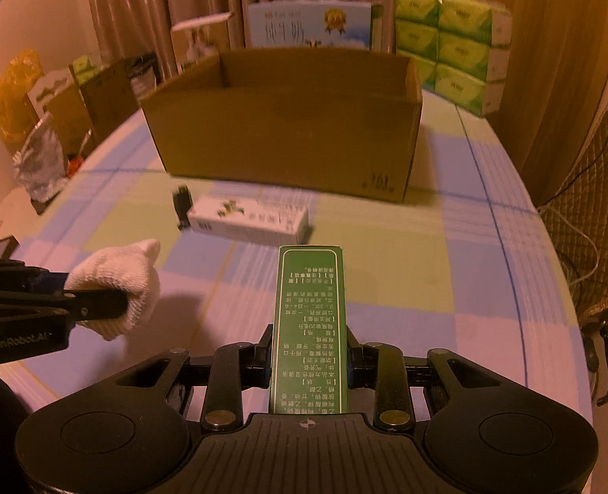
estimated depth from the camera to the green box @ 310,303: 114 millimetres
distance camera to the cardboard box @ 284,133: 306 millimetres
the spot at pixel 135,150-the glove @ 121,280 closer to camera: The glove @ 121,280
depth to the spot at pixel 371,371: 93 millimetres
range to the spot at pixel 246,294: 268 millimetres
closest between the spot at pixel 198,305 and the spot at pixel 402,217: The spot at pixel 198,305
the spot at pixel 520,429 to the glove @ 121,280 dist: 193 millimetres
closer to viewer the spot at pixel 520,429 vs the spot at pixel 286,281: The spot at pixel 520,429
